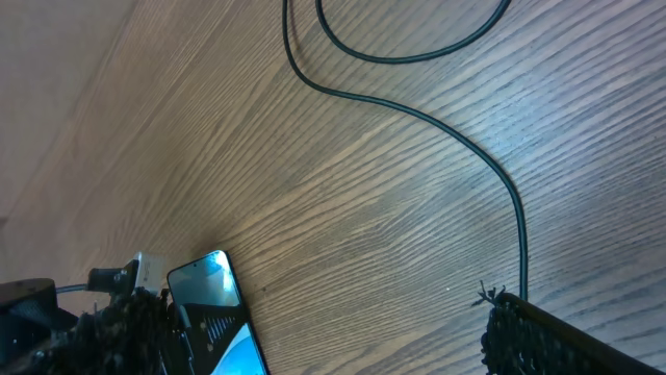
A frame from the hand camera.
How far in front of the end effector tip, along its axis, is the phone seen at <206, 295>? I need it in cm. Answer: About 21.8 centimetres along the axis.
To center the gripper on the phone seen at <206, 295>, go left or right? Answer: The phone seen at <206, 295>? left.
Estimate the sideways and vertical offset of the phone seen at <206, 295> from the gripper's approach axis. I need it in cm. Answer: Move the gripper 13.9 centimetres to the left and 19.5 centimetres down.
